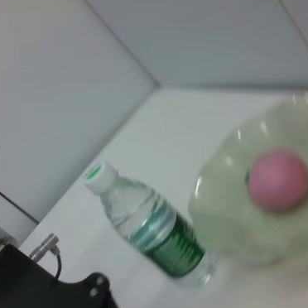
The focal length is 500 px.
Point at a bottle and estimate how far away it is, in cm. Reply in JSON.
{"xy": [147, 232], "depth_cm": 49.4}
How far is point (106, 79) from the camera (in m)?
0.94
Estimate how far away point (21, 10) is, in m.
0.85
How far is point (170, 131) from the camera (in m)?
0.82
